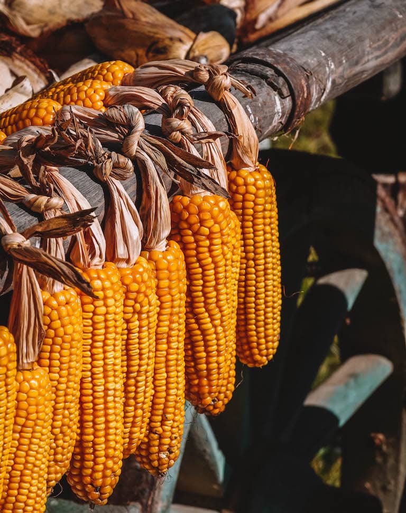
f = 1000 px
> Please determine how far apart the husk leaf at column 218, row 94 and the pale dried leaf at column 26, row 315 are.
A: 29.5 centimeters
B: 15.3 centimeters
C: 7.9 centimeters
A
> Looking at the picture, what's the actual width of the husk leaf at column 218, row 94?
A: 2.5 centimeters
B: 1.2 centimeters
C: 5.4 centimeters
A
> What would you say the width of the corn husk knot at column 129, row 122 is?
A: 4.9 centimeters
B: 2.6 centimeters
B
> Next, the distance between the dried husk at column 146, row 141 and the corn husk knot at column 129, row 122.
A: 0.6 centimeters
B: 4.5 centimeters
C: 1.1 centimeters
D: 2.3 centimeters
D
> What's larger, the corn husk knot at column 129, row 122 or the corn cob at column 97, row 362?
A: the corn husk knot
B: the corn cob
B
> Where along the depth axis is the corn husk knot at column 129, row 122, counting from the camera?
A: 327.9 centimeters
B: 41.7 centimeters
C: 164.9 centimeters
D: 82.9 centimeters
D
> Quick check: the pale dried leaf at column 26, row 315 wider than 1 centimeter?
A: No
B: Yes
B
